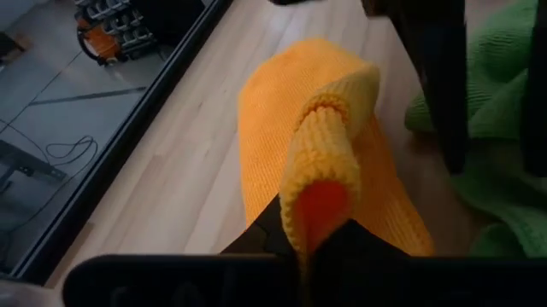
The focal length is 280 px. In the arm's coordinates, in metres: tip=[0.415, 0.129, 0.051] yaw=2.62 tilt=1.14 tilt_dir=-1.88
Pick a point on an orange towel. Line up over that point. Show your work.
Orange towel: pixel (325, 162)
Where the gripper would land: (337, 255)
Gap right in the picture ≈ 0.021 m (as if seen from straight overhead; perspective puts the point's pixel left of the landing spot)
Gap up in the picture ≈ -0.018 m (as if seen from straight overhead; perspective puts the point's pixel above the landing spot)
Picture right, in the arm's axes = (cos(yaw), sin(yaw)) = (cos(2.62), sin(2.62)) = (-0.867, 0.498)
Picture up, in the arm's axes = (-sin(yaw), cos(yaw)) = (-0.498, -0.867)
Move = gap right * picture right + gap up * picture up = 0.021 * (-0.867, 0.498) + (-0.018) * (-0.498, -0.867) = (-0.009, 0.026) m
Target = tip + move = (0.415, 0.129) + (-0.009, 0.026) = (0.406, 0.155) m
Distance to move = sqrt((-0.009)^2 + 0.026^2) = 0.028 m
Already lined up (within 0.02 m)? 0.028 >= 0.02, so no
